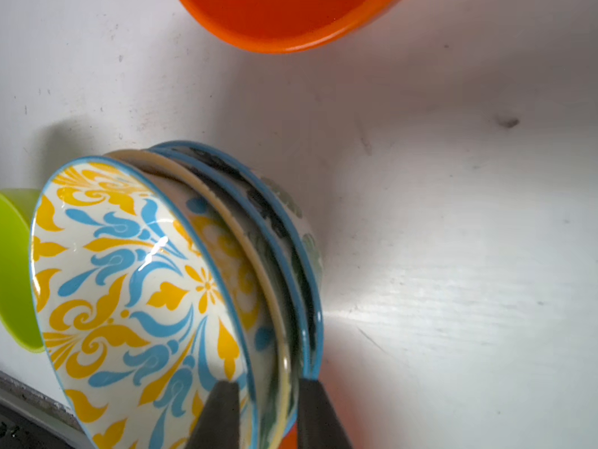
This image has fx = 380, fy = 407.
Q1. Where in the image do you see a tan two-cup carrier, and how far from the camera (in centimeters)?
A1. I can't tell, because I don't see any tan two-cup carrier.

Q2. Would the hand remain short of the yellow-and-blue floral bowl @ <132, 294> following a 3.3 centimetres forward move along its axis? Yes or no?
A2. Yes.

